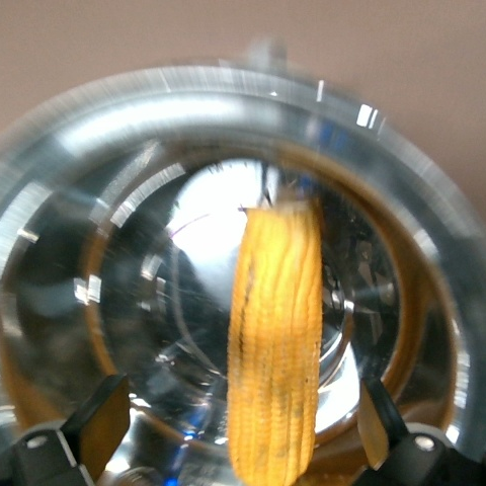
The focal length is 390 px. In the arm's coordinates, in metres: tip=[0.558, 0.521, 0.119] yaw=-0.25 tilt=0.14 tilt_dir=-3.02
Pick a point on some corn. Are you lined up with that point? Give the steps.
Corn: at (277, 344)
Spot straight below the gripper: (255, 367)
Offset right in the picture ≈ 0.011 m
Offset up in the picture ≈ 0.011 m
Picture right, in the arm's axes = (cos(yaw), sin(yaw)) = (cos(-0.25), sin(-0.25)) = (0.969, -0.247)
Picture up, in the arm's axes = (-sin(yaw), cos(yaw)) = (0.247, 0.969)
Move = offset right × picture right + offset up × picture up = 0.011 × (0.969, -0.247) + 0.011 × (0.247, 0.969) = (0.013, 0.008) m
New position = tip + move = (0.558, 0.521) + (0.013, 0.008) = (0.571, 0.529) m
Length of the move = √(0.013² + 0.008²) = 0.015 m
Lined up (within 0.02 m)? 0.015 < 0.02, so yes
